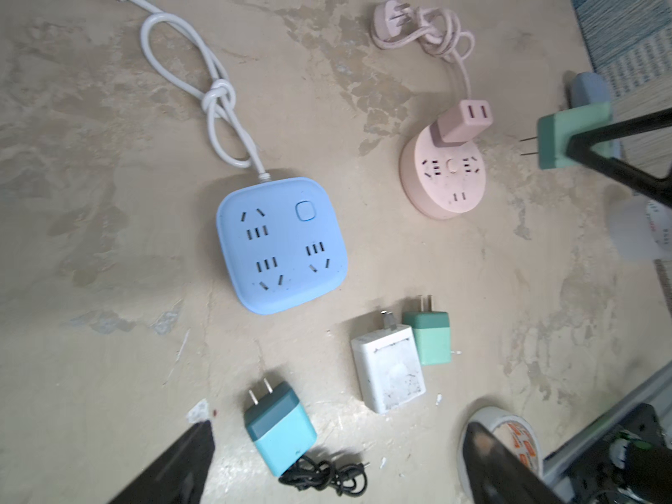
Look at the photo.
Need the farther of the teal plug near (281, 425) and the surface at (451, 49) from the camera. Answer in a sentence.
Measured from the camera, the farther of the teal plug near (281, 425) and the surface at (451, 49) is the surface at (451, 49).
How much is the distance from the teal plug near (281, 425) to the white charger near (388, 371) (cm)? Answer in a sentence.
The real-world distance between the teal plug near (281, 425) and the white charger near (388, 371) is approximately 9.5 cm.
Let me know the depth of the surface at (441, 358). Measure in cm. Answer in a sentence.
Seen from the camera, the surface at (441, 358) lies at a depth of 27.4 cm.
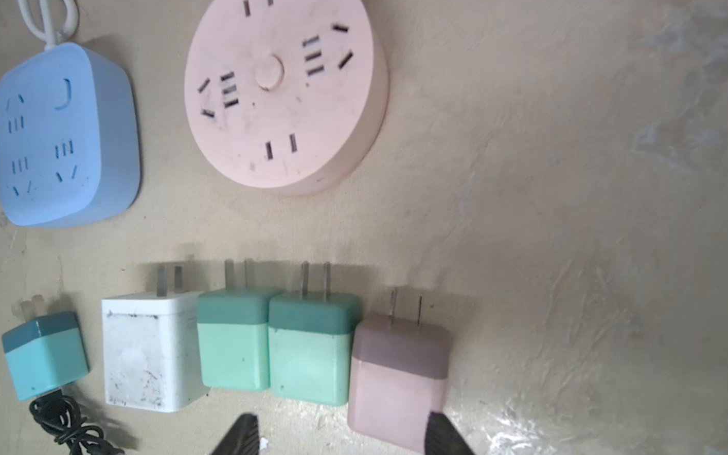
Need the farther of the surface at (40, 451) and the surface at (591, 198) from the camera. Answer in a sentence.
Measured from the camera, the farther of the surface at (40, 451) and the surface at (591, 198) is the surface at (40, 451).
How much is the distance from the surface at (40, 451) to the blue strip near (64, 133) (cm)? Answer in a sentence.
The real-world distance between the surface at (40, 451) and the blue strip near (64, 133) is approximately 22.4 cm.
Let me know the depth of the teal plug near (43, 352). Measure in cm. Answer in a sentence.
Seen from the camera, the teal plug near (43, 352) lies at a depth of 20.7 cm.
